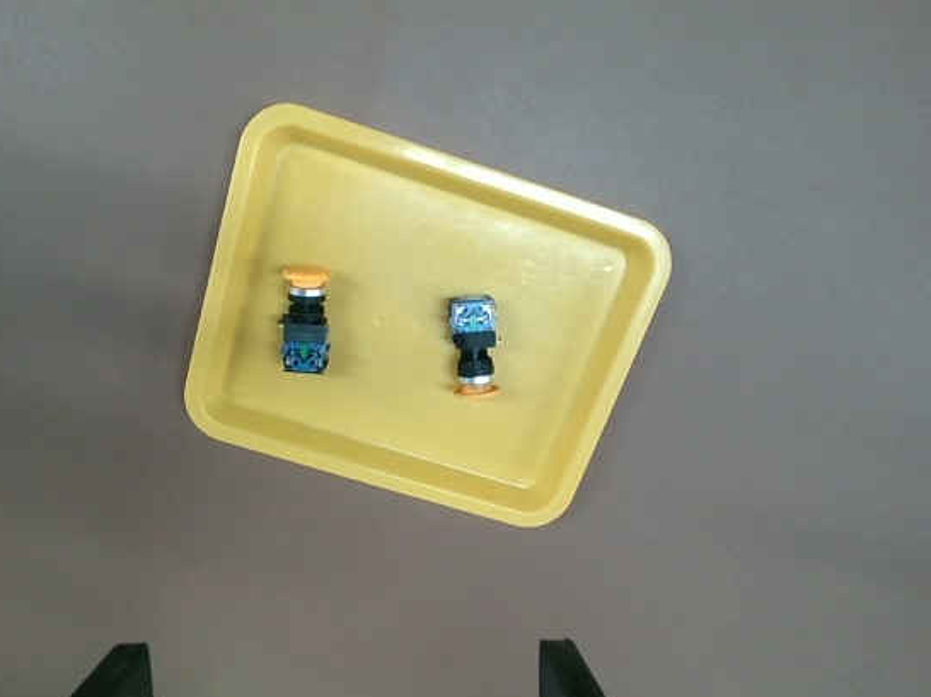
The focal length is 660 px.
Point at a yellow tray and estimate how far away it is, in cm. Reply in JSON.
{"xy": [413, 225], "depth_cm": 51.4}
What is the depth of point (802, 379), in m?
0.55
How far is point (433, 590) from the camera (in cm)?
61.5
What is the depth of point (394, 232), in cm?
51.6
